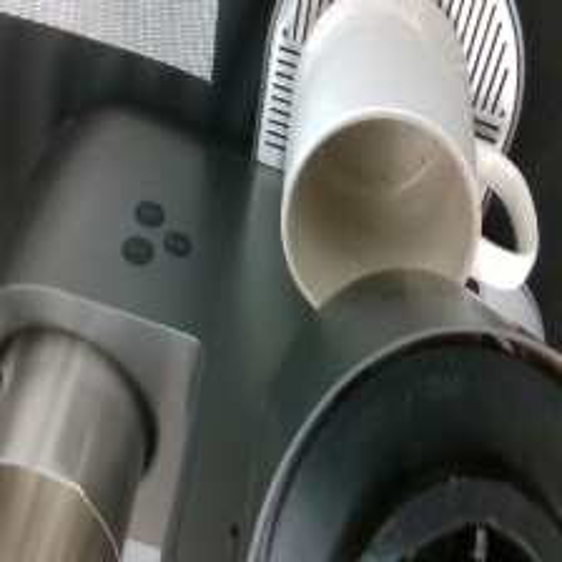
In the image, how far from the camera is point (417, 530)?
0.461ft

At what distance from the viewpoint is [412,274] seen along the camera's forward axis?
196mm

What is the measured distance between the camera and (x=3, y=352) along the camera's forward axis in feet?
1.09

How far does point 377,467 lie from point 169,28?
292mm

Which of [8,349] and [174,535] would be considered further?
[8,349]

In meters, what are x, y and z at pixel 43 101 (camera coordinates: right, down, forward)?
(-0.167, -0.081, 0.423)

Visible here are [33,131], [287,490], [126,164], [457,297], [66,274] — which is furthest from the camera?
[33,131]

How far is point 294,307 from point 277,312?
0.01 m

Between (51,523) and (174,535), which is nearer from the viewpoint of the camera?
(174,535)

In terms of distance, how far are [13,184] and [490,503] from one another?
407mm

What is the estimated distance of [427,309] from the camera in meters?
0.16

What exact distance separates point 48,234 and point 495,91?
0.830 feet

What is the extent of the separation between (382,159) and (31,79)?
23.7cm

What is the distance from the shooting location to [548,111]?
0.38m

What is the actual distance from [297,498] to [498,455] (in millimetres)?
48

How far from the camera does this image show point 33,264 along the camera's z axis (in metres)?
0.32

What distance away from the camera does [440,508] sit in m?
0.14

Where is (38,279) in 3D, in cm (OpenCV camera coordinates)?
(-12.6, 0.0, 31.2)

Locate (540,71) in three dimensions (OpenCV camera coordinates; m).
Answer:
(0.148, -0.082, 0.367)

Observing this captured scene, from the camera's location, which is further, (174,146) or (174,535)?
(174,146)

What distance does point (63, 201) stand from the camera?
1.142 ft

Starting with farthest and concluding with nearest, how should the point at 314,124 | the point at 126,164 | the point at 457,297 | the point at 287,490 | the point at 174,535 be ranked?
the point at 126,164 → the point at 314,124 → the point at 174,535 → the point at 457,297 → the point at 287,490

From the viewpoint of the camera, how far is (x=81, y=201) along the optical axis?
1.143 ft
